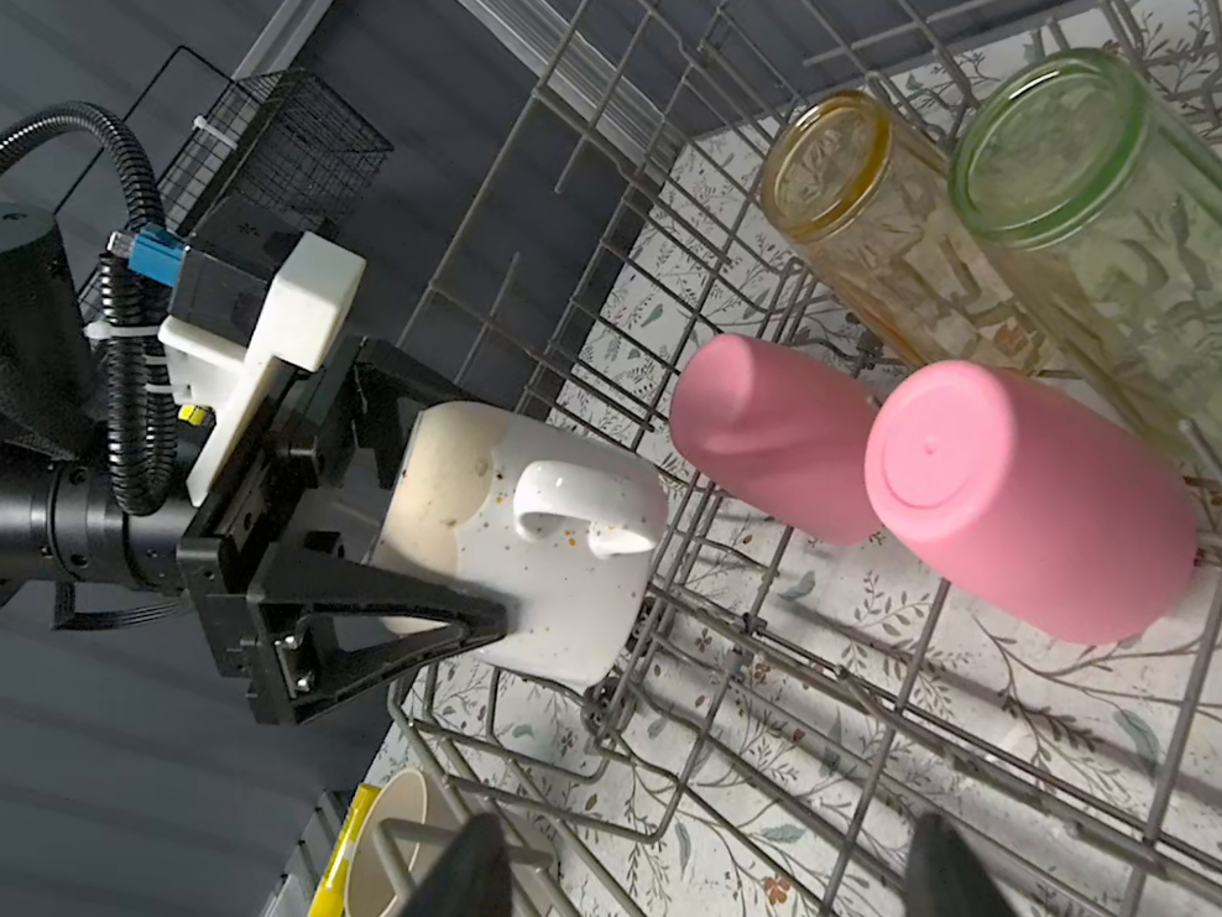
Operator: Imagine a barrier running down the left edge of the frame. Which would be nearer to it sideways, the mug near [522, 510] or the pink tumbler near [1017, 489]? Return JSON.
Robot: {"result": "the mug"}
Operator: Suppose a half-photo thumbnail must include the pink tumbler. Which half, right or left, should it show? Return JSON.
Robot: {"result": "right"}
